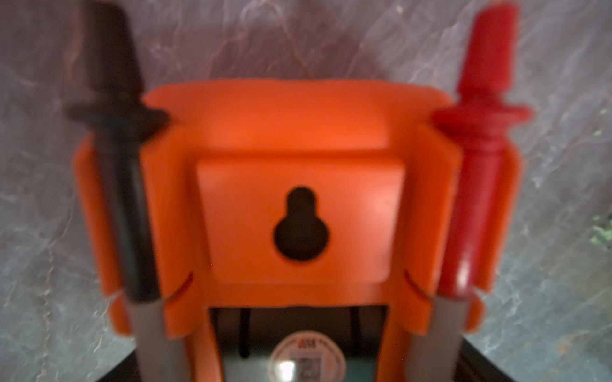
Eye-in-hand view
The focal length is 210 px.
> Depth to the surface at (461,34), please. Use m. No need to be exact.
0.07 m.
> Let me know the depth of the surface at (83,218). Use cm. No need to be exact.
The camera is 8 cm from the surface at (83,218).
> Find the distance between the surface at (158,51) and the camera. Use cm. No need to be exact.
Its depth is about 6 cm.
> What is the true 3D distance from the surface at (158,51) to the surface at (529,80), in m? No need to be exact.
The distance is about 0.13 m.
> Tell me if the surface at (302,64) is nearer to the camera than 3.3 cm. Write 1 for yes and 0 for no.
0
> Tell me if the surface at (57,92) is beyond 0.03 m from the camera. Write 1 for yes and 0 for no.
1
